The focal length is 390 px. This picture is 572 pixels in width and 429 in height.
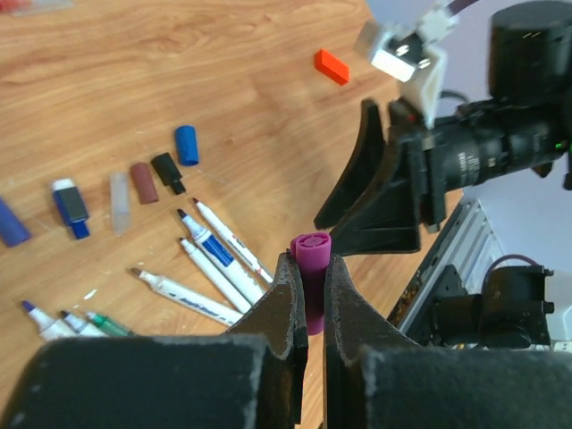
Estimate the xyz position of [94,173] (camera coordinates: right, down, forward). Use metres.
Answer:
(-0.134, -0.029, 0.285)

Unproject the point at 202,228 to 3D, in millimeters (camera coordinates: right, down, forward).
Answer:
(-67, 11, 319)

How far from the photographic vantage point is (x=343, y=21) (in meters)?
0.565

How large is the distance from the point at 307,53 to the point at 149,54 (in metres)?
0.215

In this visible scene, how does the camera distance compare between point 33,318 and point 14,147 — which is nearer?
point 33,318

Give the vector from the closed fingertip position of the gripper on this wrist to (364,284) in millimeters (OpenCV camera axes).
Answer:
(78, 62, 290)

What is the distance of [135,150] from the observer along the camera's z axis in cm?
30.9

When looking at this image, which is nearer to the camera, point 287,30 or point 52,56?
point 52,56

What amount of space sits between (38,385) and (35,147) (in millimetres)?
277

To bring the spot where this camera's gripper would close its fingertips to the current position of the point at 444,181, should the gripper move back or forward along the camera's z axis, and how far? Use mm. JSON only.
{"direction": "forward", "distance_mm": 126}

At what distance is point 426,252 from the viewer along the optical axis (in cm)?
54.4

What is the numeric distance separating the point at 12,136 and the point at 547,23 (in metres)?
0.342

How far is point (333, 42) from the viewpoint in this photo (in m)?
0.532

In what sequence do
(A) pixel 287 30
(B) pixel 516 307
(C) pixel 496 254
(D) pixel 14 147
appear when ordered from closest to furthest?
(D) pixel 14 147
(B) pixel 516 307
(A) pixel 287 30
(C) pixel 496 254

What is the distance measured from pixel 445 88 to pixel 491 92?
431mm

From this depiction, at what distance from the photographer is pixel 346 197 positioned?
341 millimetres

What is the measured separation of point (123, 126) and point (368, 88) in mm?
370

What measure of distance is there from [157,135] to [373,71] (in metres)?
0.382

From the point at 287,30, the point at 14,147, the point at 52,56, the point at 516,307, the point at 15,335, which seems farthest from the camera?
the point at 287,30

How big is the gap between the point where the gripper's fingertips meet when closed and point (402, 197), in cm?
14.8

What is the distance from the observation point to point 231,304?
32.1 cm

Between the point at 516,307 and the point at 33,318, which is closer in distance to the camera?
the point at 33,318

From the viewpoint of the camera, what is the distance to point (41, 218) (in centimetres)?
25.7

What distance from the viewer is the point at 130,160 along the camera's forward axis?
305 millimetres

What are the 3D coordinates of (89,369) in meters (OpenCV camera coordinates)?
(-0.017, 0.013, 0.034)

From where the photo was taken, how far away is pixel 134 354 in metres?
0.035

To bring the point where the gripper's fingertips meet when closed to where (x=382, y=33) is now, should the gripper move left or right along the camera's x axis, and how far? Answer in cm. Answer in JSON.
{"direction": "right", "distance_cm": 4.9}
